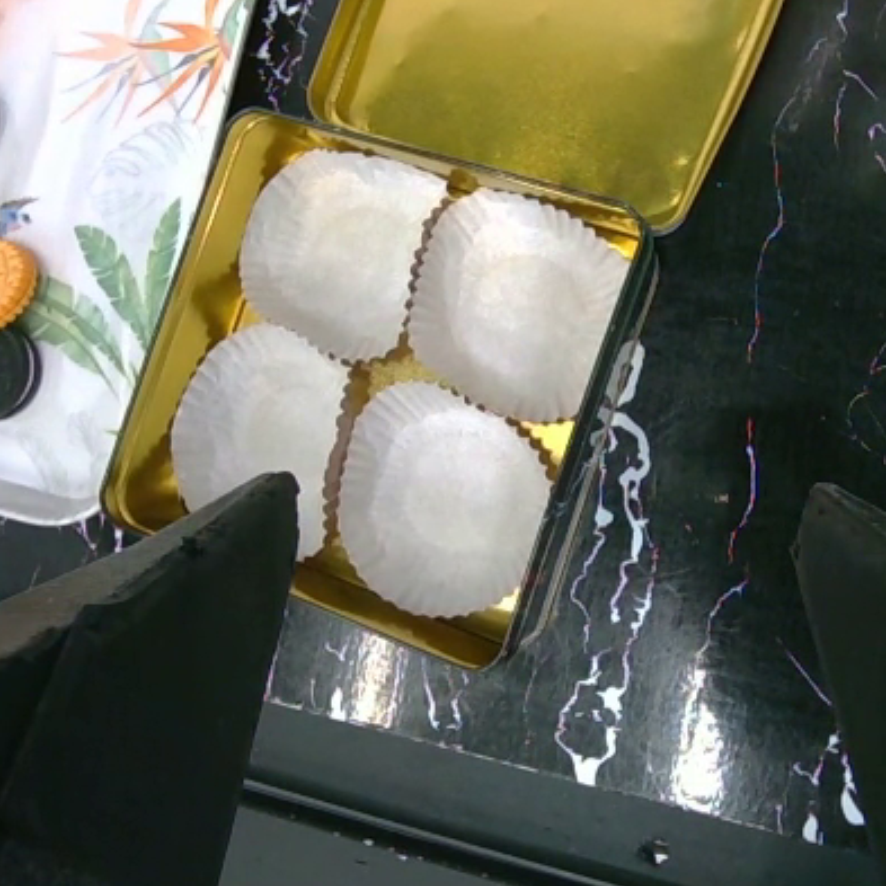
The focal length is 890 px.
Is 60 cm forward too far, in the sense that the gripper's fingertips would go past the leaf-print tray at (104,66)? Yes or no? Yes.
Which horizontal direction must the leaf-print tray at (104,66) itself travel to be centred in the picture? Right.
